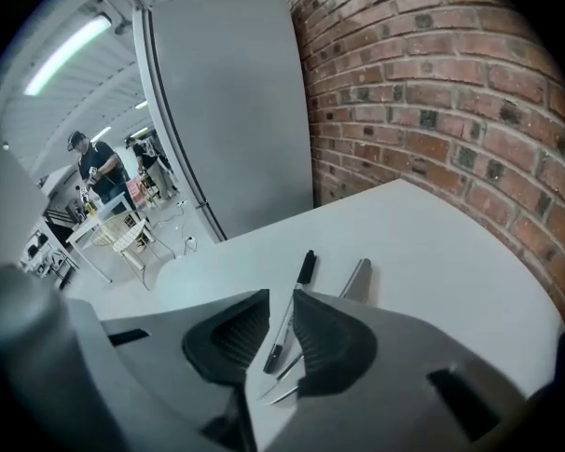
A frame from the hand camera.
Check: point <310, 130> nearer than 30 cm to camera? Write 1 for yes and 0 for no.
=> 0
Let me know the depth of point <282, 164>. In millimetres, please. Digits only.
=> 551
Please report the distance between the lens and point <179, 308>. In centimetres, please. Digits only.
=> 15.2
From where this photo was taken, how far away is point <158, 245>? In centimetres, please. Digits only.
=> 145.6
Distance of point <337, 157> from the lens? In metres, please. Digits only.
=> 0.521
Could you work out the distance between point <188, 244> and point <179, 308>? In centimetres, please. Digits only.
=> 151.7
